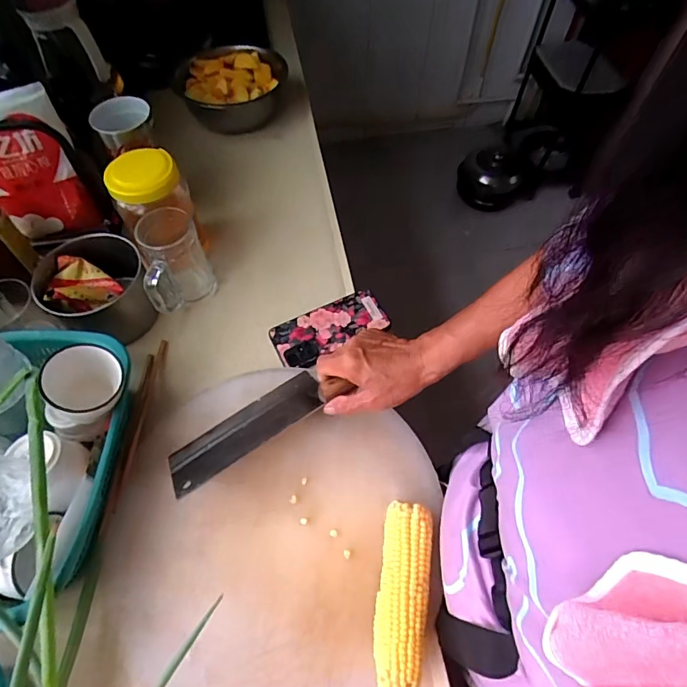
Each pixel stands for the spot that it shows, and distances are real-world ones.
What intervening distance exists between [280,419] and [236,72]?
79.4 cm

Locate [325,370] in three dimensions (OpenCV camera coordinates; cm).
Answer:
(-2.0, 2.9, 49.0)

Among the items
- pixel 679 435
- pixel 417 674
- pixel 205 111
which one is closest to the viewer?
pixel 679 435

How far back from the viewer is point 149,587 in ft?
1.56

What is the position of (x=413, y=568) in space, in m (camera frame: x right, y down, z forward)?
(0.066, 0.215, 0.443)

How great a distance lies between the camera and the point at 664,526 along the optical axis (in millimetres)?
205

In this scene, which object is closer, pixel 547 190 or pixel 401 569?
pixel 401 569

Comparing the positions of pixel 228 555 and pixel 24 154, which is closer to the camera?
pixel 228 555

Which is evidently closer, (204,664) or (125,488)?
(204,664)

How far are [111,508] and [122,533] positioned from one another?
0.108 feet

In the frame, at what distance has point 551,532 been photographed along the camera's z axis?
0.919ft

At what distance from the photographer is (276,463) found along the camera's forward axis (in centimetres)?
53.5

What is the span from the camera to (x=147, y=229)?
61.9 cm

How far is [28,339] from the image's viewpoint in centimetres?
55.2

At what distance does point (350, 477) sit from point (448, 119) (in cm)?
236.5

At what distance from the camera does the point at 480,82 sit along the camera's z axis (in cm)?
231.2

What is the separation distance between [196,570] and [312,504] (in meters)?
0.14

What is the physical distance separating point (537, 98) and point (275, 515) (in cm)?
243.6

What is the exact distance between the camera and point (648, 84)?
62.16 inches

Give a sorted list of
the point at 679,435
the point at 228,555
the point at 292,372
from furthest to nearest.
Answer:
1. the point at 292,372
2. the point at 228,555
3. the point at 679,435

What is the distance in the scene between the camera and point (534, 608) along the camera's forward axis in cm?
28.8

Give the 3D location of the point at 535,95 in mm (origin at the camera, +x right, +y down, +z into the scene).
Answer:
(936, -1210, 2188)

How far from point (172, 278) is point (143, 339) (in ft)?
0.32
